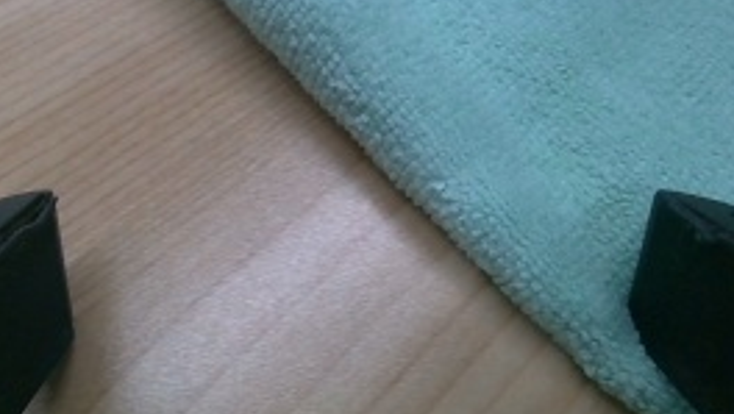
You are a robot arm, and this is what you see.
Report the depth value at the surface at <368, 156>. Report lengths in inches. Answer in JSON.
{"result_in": 4.3}
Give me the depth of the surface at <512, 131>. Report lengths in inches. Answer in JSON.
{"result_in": 4.0}
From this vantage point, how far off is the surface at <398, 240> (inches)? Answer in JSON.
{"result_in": 4.1}
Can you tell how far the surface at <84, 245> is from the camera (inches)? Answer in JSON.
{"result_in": 3.9}
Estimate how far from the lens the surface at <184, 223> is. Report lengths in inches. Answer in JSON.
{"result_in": 4.0}
